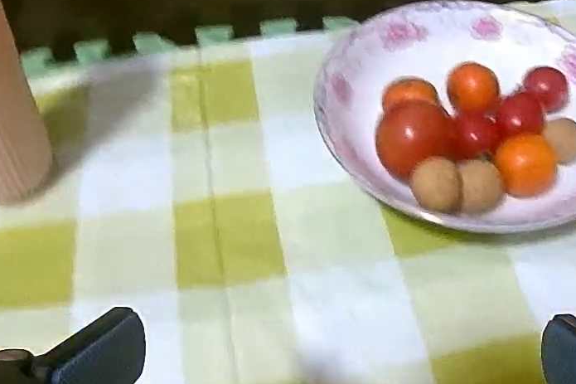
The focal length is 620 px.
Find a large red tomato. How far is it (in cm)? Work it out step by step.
Position in the image: (415, 130)
Opposite edges: (377, 153), (450, 117)
Size in pixels = sqrt((450 - 377)**2 + (153 - 117)**2) = 81 px
Physical size ~ 4.2 cm
Depth = focal length * physical size / size in pixels = 620 * 4.2 / 81 = 32.1 cm
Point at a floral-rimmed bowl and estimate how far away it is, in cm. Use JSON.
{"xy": [424, 41], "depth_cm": 39.6}
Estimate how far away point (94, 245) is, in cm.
31.1
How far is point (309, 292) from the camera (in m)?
0.296
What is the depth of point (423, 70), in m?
0.390
